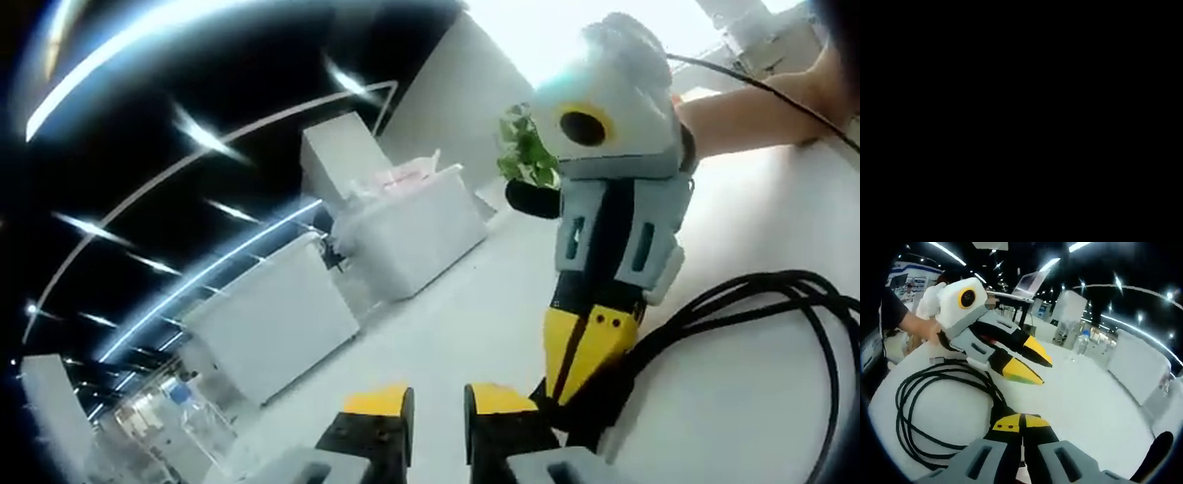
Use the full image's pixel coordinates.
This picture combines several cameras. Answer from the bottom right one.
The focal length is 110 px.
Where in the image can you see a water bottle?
(1080, 345)

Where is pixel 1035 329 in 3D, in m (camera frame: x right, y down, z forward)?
(0.164, -0.646, 1.923)

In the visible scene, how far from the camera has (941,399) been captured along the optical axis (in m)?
0.100

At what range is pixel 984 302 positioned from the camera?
129 mm

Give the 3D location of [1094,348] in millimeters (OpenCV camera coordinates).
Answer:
(1875, -419, 2460)

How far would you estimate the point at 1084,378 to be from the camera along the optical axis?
30.6 centimetres

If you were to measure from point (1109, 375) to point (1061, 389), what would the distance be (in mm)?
468

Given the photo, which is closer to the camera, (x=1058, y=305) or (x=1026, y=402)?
(x=1026, y=402)

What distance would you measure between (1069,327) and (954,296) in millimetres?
4329

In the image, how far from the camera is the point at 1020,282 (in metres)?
0.681

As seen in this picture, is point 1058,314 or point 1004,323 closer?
point 1004,323

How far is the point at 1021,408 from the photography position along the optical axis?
5.65 inches

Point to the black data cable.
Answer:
[920, 408]

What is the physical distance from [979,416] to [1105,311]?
17.627 feet

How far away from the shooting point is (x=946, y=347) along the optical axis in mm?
154

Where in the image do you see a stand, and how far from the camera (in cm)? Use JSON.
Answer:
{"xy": [1029, 284], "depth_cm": 56.4}

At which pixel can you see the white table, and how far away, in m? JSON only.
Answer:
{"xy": [1087, 408], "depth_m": 0.184}

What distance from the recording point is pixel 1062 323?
4025mm

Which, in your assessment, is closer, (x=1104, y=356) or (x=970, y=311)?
(x=970, y=311)

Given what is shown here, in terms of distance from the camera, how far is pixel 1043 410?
15.3 centimetres

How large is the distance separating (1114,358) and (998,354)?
0.689 metres
